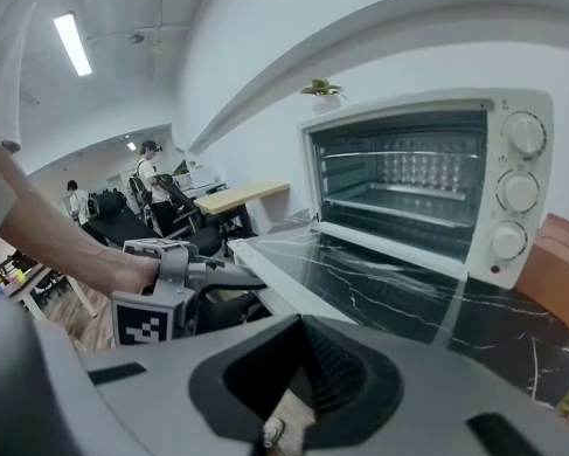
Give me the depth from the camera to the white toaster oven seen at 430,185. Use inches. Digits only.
14
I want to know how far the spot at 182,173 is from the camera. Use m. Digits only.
3.69
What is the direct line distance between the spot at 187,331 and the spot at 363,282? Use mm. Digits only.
250
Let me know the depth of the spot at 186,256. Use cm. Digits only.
19
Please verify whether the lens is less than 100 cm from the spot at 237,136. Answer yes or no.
no
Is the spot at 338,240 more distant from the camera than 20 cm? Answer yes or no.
yes
